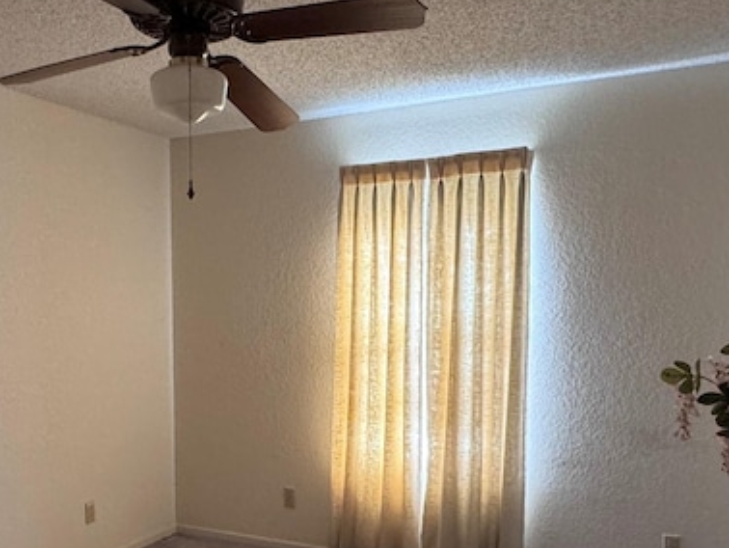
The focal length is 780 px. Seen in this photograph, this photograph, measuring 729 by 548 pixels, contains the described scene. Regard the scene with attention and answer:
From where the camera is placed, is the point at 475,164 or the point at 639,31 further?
the point at 475,164

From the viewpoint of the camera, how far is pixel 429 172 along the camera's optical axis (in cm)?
389

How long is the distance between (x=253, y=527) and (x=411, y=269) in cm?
174

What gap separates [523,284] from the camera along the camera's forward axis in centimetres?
365

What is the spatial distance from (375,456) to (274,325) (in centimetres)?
92

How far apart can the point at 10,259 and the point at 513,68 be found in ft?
7.84

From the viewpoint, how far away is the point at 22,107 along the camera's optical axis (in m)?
3.57

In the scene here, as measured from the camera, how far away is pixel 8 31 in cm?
279

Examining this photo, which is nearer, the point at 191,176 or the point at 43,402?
the point at 43,402

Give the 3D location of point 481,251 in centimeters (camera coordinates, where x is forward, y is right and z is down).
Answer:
(374, 54, -10)

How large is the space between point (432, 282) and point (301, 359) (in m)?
0.88

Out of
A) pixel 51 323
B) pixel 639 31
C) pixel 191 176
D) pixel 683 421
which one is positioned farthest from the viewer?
pixel 191 176

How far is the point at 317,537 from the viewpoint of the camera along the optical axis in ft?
13.5

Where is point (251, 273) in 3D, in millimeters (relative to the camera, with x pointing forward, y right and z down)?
(4345, -637, -3)

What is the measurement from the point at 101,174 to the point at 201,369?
1.23 meters

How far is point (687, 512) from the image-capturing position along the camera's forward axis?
340 centimetres

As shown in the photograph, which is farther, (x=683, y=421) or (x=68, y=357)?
(x=68, y=357)

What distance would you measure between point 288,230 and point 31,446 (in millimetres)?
1734

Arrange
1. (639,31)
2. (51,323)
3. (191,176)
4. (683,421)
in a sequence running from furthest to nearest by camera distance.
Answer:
(191,176) > (51,323) > (639,31) > (683,421)

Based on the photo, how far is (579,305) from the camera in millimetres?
3638

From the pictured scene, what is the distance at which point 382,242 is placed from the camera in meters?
3.97

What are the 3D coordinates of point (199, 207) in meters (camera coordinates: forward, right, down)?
(4.51, -0.96, -0.38)

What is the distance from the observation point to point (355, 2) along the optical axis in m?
1.87
